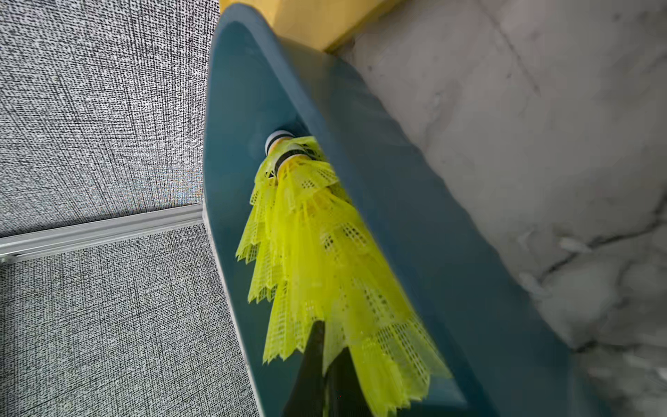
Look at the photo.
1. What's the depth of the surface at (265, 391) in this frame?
~149 millimeters
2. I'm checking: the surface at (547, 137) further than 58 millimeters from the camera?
yes
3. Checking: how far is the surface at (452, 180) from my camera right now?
~99 millimeters
